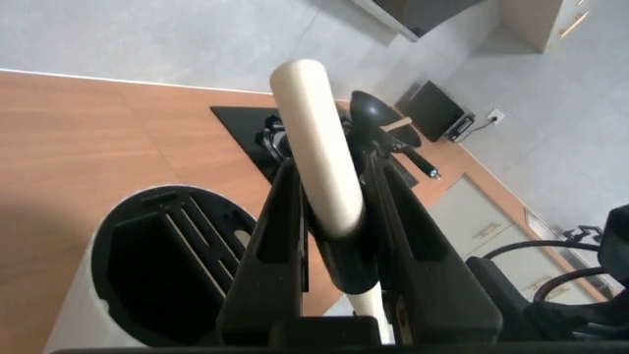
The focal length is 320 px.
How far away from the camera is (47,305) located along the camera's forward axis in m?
0.315

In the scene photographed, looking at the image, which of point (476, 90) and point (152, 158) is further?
point (476, 90)

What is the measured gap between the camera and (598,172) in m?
1.668

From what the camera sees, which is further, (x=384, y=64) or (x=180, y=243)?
(x=384, y=64)

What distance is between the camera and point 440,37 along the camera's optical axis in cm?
146.9

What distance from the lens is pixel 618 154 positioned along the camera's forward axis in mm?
1598

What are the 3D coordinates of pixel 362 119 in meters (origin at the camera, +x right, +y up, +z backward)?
(0.149, 0.190, -0.978)

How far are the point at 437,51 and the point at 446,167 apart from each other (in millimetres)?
576

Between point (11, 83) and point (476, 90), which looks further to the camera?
point (476, 90)

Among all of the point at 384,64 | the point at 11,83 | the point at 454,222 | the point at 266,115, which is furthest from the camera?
the point at 454,222

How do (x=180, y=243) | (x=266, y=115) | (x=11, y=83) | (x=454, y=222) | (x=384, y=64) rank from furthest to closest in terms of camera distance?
(x=454, y=222) → (x=384, y=64) → (x=266, y=115) → (x=11, y=83) → (x=180, y=243)

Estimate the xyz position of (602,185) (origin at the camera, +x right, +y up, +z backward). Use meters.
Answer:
(1.532, -0.019, -1.664)

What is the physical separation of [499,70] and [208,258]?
2.112 metres

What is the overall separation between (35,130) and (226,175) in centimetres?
29.1

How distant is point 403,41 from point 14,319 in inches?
54.11

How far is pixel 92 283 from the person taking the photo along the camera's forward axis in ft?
0.542

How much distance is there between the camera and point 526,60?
176.1cm

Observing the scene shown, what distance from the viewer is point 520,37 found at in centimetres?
176.2

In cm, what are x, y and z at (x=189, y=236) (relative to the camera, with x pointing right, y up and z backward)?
(-8.6, -3.8, -22.1)

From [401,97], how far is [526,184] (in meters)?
0.900

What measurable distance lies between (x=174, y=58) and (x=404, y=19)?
674mm

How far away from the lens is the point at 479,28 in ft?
5.478

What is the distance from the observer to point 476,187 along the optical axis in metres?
1.619
